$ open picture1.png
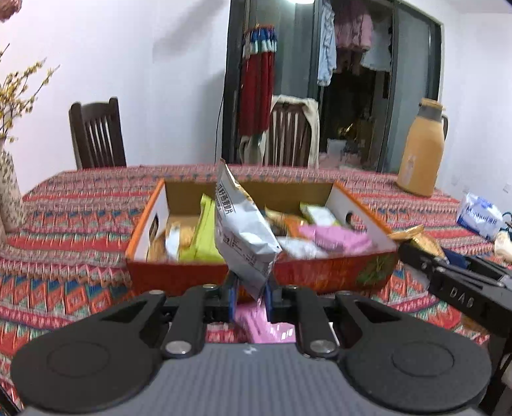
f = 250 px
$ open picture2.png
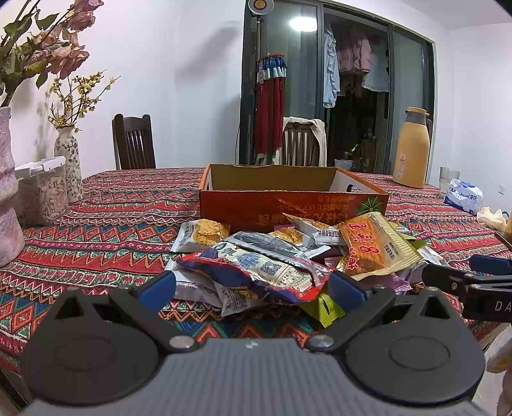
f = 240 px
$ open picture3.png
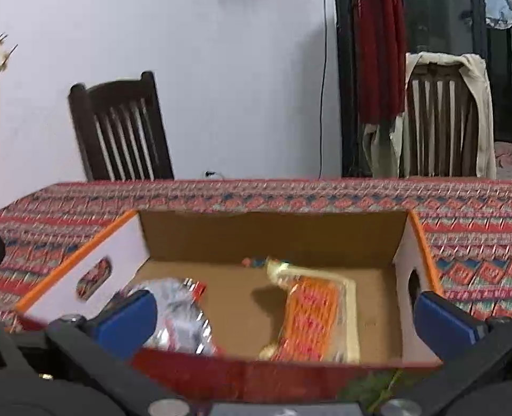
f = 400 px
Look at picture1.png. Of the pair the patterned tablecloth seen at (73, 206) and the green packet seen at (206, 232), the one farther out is the patterned tablecloth.
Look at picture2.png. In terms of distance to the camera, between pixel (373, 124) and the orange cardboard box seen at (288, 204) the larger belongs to pixel (373, 124).
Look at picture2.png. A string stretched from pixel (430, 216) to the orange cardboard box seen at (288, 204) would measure 405 mm.
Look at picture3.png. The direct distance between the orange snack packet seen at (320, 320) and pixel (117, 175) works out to 914 mm.
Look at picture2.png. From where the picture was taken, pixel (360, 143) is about 3788 mm away.
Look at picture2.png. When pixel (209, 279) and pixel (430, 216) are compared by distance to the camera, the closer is pixel (209, 279).
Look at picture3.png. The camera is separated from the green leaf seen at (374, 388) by 207 mm.
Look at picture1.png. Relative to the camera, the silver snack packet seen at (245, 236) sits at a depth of 106 mm.
